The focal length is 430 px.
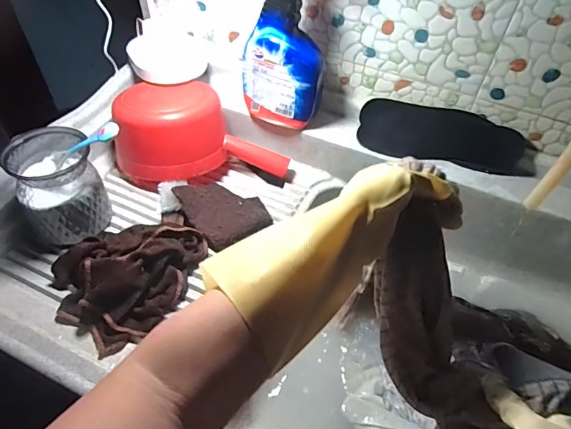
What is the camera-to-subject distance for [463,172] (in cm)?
63.4

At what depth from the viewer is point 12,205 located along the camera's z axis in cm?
56.8

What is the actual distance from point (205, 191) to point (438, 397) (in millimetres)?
418

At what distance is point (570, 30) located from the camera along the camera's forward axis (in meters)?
0.513

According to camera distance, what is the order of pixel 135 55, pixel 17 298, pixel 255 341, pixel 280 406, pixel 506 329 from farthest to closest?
pixel 135 55
pixel 506 329
pixel 280 406
pixel 17 298
pixel 255 341

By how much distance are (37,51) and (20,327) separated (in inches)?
41.06

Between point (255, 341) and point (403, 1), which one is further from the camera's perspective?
point (403, 1)

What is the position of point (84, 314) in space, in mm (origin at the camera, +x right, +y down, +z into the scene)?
(-234, 116, 495)

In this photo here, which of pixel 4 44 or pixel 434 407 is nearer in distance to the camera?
pixel 434 407

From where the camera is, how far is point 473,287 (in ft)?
2.279

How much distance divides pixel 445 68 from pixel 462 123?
100 mm

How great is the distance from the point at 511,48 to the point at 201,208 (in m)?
0.469

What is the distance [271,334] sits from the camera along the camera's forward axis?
0.325 meters

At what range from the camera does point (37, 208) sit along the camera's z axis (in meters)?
0.531

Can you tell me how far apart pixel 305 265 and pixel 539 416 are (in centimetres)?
24.2

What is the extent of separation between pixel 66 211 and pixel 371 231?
383mm

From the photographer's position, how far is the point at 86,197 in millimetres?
547

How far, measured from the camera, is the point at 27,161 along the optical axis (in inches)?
21.83

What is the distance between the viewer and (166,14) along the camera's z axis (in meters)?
0.756

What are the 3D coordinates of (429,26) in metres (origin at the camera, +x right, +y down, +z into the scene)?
(0.196, -0.256, 0.580)

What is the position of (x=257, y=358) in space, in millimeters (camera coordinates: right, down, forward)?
(-21, 107, 319)

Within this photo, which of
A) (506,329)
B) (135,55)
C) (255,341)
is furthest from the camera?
(135,55)
